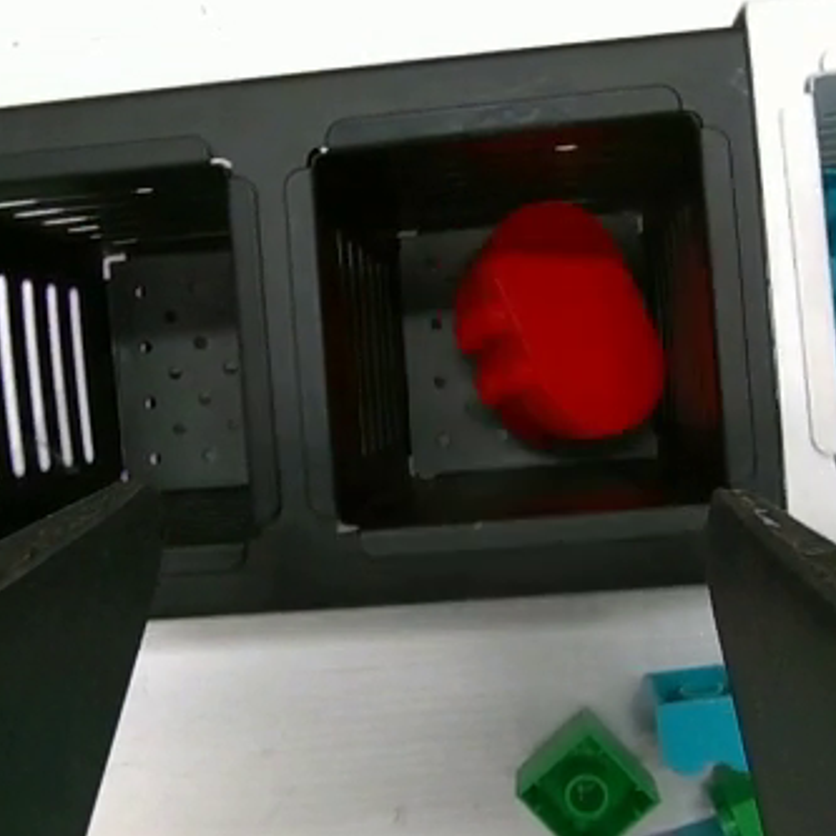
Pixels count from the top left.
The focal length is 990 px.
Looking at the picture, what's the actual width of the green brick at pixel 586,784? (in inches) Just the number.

1.3

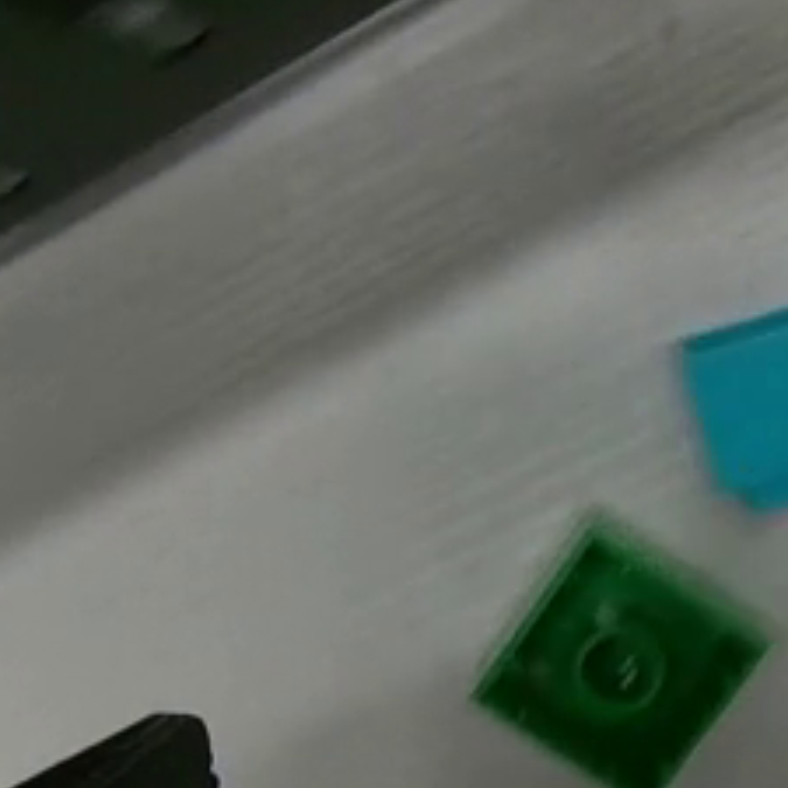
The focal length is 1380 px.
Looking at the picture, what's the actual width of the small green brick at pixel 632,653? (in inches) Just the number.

1.2

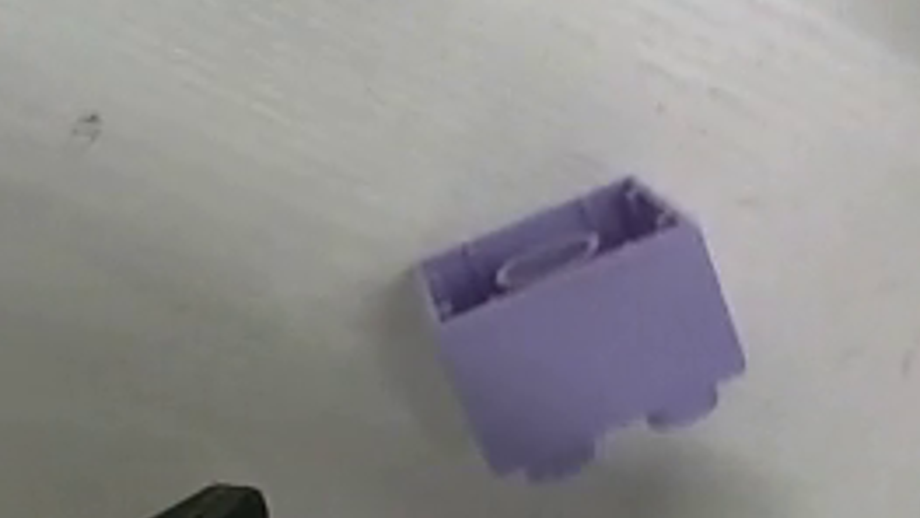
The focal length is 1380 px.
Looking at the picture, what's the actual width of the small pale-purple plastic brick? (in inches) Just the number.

1.2

